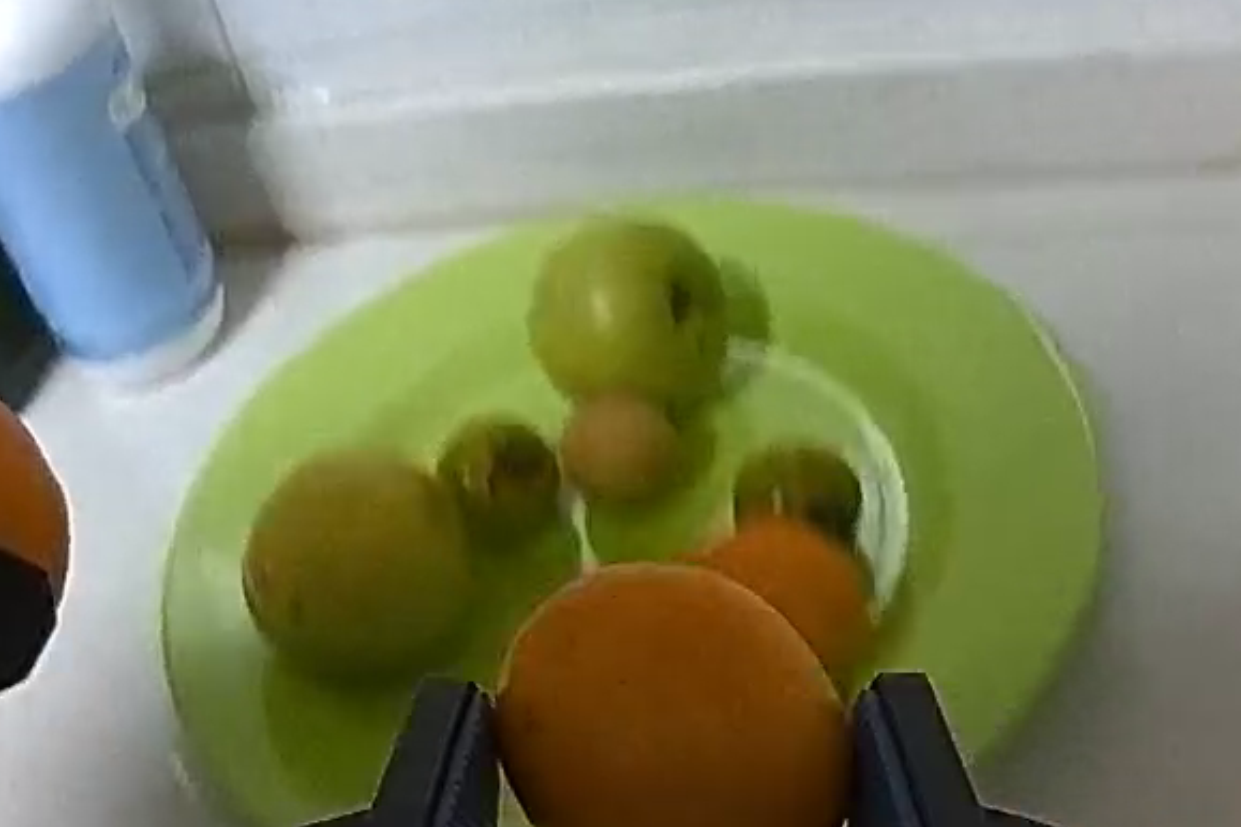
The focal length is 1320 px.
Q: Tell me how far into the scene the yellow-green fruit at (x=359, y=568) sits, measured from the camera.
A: approx. 26.3cm
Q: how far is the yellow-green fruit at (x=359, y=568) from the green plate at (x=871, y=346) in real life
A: approx. 14.2cm
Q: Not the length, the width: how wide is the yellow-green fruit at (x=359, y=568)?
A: approx. 4.9cm
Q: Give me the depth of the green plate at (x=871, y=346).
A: approx. 33.2cm
